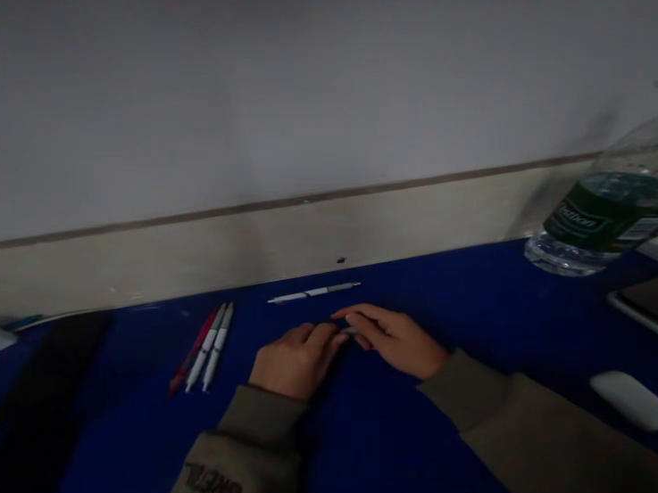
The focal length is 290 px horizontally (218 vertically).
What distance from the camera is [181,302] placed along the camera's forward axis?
45.9 centimetres

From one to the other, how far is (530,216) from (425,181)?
236mm

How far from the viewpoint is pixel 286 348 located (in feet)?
1.044

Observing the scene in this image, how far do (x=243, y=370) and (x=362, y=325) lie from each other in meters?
0.166

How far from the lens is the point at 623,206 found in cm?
34.5

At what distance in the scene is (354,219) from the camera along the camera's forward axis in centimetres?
41.5

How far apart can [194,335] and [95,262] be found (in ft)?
0.607

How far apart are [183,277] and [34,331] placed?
0.256 m

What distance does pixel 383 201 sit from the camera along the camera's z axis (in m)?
0.396

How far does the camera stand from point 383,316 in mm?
346

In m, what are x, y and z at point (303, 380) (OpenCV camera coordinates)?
(-0.026, 0.177, 0.302)

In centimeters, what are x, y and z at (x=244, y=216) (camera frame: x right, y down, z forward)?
(-10.8, -5.1, 36.5)

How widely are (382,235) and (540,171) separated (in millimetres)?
250

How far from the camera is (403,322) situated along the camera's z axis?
1.115ft

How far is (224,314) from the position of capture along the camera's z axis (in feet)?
1.412

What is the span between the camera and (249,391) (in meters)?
0.304

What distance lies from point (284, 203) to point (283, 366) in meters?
0.242

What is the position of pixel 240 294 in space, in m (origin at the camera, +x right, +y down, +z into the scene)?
(-0.142, 0.101, 0.471)
